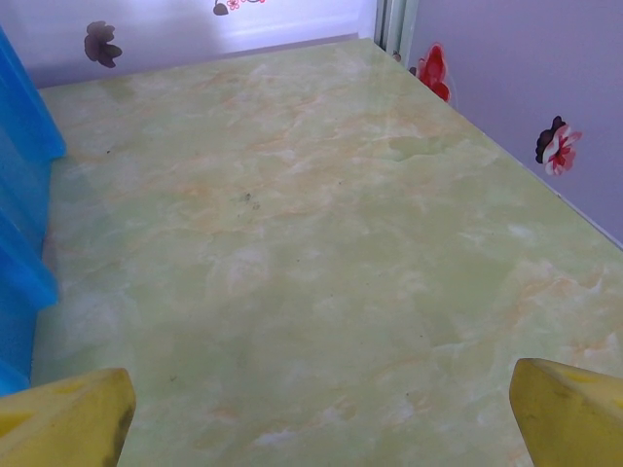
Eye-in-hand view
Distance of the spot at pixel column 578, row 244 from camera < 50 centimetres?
Yes.
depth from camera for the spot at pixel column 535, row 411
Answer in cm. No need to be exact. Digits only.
8
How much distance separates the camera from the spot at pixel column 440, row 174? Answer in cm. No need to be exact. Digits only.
26
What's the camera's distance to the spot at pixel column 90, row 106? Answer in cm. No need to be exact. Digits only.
33
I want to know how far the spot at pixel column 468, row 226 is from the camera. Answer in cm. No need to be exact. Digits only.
22
